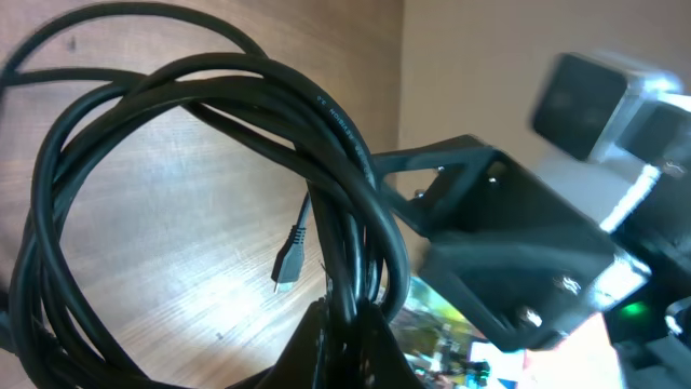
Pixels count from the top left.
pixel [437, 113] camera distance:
839 millimeters
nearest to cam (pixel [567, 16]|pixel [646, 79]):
Pixel [646, 79]
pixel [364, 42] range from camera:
636 millimeters
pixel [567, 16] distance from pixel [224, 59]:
828 millimeters
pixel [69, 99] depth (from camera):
228 millimeters
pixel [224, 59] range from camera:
105 millimeters
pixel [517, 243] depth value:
128 millimeters
